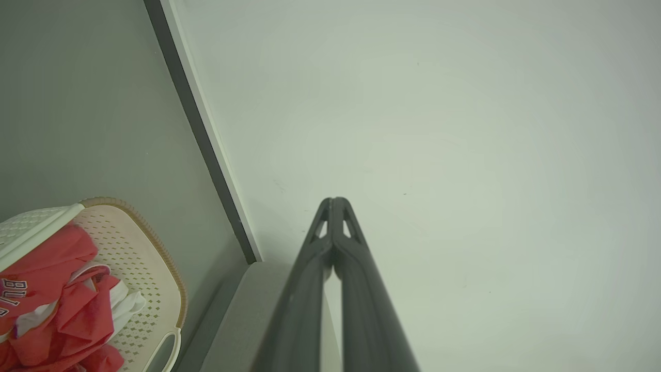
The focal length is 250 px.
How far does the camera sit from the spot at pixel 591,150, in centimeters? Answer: 58 centimeters
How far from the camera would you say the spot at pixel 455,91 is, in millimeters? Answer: 563 millimeters
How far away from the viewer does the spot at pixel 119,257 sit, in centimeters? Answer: 39 centimeters
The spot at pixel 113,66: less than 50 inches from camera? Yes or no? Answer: yes
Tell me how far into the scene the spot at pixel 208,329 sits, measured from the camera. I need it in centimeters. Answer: 70 centimeters
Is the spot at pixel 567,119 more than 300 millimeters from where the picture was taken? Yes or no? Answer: yes
